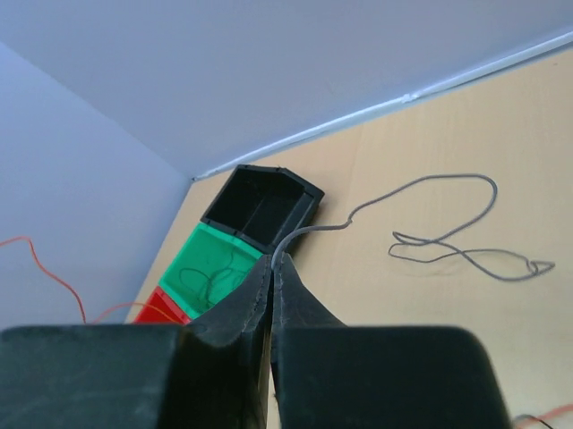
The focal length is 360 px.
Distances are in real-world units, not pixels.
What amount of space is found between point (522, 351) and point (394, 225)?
187 mm

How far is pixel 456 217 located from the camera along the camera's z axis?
381 mm

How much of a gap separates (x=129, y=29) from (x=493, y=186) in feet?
2.001

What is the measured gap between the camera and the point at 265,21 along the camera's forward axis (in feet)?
1.705

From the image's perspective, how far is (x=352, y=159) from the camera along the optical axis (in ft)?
1.808

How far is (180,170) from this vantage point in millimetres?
955

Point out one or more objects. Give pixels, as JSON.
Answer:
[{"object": "grey wire", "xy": [447, 176]}]

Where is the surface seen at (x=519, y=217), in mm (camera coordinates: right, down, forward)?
(224, 1, 338)

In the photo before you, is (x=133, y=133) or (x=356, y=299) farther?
(x=133, y=133)

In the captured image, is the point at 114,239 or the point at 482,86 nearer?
the point at 482,86

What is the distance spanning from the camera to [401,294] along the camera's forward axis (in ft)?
1.223

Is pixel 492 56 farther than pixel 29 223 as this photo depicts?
No

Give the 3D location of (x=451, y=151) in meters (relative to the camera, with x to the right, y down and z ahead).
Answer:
(0.202, -0.081, 0.434)

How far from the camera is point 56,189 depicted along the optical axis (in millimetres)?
735

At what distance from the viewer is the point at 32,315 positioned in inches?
26.48

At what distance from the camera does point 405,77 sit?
0.538m

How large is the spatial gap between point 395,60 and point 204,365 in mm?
564

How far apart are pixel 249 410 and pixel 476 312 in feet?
1.021
